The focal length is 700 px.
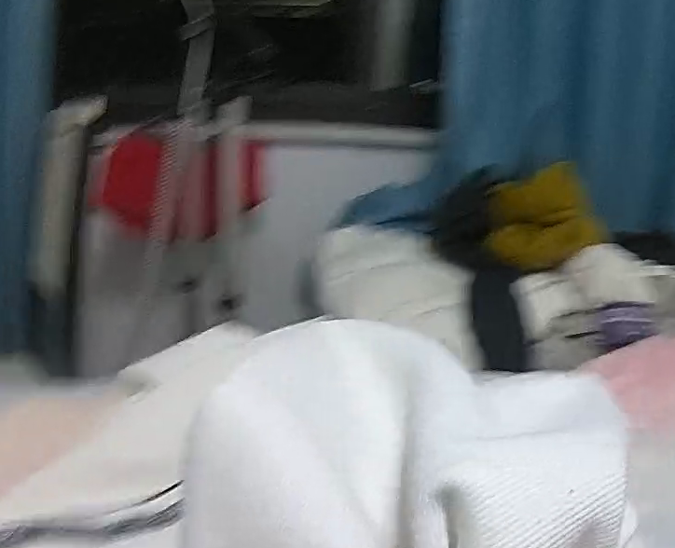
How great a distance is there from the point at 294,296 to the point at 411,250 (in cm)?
49.5

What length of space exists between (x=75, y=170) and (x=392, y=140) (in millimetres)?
862

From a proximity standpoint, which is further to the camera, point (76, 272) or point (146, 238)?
point (146, 238)

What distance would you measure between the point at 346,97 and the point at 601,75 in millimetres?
677

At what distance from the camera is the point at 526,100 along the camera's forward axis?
1712 mm

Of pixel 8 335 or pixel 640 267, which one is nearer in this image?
pixel 640 267

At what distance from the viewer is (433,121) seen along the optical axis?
189.6 centimetres

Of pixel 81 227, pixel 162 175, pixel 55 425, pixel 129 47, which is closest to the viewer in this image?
pixel 55 425

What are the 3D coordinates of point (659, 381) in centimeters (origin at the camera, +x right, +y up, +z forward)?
(34.9, -11.0, 70.5)

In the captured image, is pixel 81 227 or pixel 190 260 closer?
pixel 81 227

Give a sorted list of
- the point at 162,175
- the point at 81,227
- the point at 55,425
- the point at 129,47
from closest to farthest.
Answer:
the point at 55,425
the point at 81,227
the point at 162,175
the point at 129,47

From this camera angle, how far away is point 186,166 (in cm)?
159.0

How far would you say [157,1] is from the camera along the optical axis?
1.85m

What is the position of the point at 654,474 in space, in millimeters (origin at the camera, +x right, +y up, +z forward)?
(280, -173, 563)

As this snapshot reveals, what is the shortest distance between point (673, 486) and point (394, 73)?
5.259 ft

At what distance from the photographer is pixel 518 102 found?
1.72 meters

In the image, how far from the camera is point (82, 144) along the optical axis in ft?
4.10

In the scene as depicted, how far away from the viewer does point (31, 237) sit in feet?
5.64

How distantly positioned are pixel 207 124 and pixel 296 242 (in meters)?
0.44

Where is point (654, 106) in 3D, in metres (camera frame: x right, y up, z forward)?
(0.854, 0.499, 1.800)

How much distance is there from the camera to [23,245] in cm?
173.6

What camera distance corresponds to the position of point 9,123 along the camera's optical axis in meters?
1.65

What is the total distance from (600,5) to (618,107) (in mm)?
294
